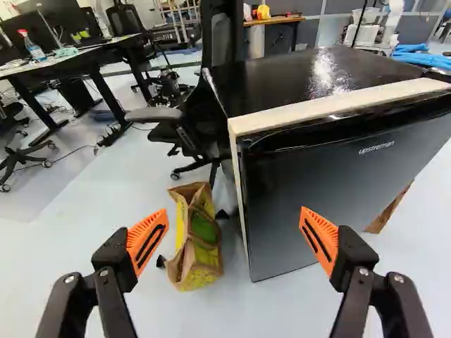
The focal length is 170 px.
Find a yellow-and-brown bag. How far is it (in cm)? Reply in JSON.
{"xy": [201, 240], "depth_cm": 75.2}
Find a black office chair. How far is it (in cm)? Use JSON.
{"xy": [201, 123], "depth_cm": 73.6}
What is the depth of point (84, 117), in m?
2.30
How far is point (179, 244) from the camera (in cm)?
78.8
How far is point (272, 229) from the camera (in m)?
0.41
